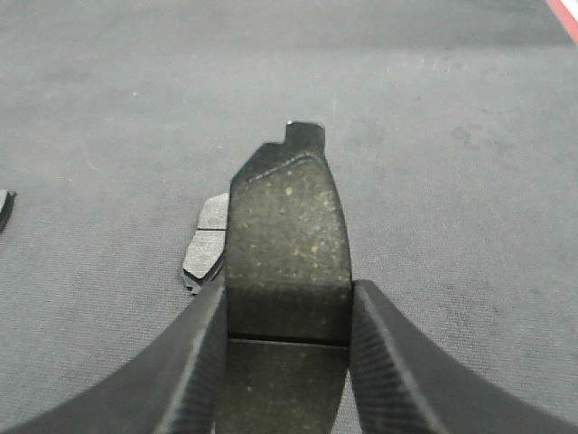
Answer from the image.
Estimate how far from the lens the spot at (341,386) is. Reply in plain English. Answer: Estimated at 0.122 m.
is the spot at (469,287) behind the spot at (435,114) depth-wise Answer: no
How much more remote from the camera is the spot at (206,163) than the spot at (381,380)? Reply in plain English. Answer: Just about 0.403 m.
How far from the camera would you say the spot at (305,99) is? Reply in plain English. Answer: The depth is 0.575 m.
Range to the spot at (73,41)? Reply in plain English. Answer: 0.738 m.
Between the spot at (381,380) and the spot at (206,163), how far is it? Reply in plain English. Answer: 0.425 m or so.
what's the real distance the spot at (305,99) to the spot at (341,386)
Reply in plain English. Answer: ~0.488 m
